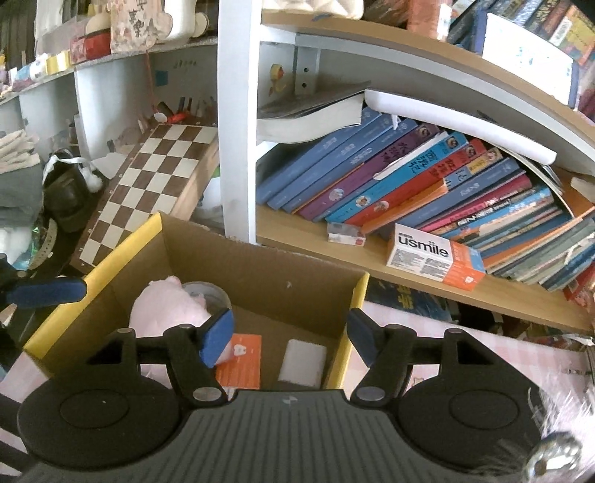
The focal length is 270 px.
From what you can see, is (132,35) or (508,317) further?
(508,317)

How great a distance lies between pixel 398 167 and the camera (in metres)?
0.333

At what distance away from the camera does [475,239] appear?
35.3 centimetres

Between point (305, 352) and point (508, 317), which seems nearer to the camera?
point (305, 352)

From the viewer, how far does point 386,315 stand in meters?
0.355

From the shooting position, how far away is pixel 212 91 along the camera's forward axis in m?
0.554

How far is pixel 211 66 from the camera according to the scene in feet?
1.701

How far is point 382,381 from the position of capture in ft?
0.206

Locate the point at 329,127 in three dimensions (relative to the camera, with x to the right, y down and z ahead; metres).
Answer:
(0.048, -0.137, 0.294)

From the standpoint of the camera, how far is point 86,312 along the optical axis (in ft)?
0.693

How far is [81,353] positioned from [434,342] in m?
0.291

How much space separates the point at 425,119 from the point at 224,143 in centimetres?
21.4

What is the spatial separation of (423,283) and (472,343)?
0.996 ft

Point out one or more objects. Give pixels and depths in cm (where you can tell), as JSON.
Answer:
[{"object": "white block", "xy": [303, 360], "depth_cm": 27.0}, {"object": "orange box", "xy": [240, 360], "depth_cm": 23.6}, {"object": "chessboard", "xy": [156, 185], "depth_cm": 34.6}, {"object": "usmile carton", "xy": [435, 256], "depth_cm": 33.3}, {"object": "pink plush toy", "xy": [167, 308], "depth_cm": 19.2}, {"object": "pink patterned cloth", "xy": [520, 353]}]

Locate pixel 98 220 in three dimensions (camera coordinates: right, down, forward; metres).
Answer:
(-0.276, -0.039, 0.337)

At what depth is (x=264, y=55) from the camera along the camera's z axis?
0.323m

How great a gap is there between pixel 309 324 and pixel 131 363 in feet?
0.846
